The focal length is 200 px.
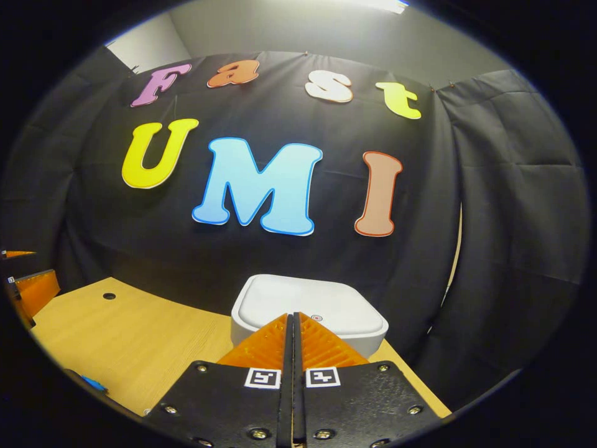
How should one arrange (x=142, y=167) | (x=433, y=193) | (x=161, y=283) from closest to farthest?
(x=142, y=167), (x=161, y=283), (x=433, y=193)

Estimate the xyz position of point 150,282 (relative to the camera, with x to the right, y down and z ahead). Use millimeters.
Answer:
(-550, 244, 550)

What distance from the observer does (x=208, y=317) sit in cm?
53.3

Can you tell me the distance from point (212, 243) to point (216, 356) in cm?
35.4

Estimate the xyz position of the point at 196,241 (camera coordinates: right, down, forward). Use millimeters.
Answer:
(-302, 58, 525)

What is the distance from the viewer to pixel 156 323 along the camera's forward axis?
0.390 m

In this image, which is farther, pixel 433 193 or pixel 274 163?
pixel 433 193

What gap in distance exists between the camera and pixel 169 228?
51.5 cm

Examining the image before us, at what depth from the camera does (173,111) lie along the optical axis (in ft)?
1.673

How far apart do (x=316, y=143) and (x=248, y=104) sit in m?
0.291

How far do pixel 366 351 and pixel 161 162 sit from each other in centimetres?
72.9

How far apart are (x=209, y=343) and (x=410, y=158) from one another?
930 mm

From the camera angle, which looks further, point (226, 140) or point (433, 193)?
point (433, 193)

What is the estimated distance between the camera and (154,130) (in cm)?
49.1

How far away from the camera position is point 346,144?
0.574 metres

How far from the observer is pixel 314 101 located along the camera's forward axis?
0.581m

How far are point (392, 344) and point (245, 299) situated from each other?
2.483 ft

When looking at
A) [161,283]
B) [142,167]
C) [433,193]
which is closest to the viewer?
[142,167]

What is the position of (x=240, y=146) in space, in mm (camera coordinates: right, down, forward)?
(-170, -262, 527)

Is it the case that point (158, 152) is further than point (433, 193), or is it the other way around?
point (433, 193)

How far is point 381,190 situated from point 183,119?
729mm

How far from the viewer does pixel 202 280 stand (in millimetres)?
548

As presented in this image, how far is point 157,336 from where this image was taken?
1.101 feet
